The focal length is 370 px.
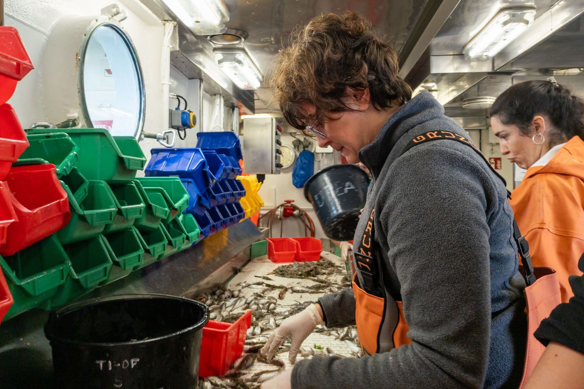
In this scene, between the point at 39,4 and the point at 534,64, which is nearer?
the point at 39,4

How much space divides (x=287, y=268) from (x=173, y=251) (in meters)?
2.16

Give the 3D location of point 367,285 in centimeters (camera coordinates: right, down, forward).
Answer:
(22, 27, 110)

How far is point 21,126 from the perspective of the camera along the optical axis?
3.13ft

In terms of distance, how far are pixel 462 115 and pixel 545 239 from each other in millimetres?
7349

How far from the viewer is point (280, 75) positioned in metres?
1.30

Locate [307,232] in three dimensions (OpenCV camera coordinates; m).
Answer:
(0.39, 0.98, 9.59)

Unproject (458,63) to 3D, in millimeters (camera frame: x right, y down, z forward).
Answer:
(1969, -1551, 4344)

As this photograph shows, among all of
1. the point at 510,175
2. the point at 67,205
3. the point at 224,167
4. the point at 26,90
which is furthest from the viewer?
the point at 510,175

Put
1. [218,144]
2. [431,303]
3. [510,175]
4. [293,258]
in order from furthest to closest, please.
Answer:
[510,175] → [293,258] → [218,144] → [431,303]

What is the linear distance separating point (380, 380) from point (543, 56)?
480 centimetres

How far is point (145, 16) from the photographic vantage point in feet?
11.2

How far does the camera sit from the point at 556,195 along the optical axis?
185cm

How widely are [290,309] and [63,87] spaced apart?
2182 millimetres

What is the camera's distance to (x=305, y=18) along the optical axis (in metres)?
3.68

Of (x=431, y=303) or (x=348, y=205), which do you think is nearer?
(x=431, y=303)

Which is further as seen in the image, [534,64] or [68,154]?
[534,64]

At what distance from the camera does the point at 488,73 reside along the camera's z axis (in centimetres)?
450

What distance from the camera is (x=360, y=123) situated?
117cm

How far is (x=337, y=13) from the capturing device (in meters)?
3.62

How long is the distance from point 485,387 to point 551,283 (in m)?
0.36

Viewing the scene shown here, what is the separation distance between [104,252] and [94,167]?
37 centimetres

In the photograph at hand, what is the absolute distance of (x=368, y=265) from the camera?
104 centimetres
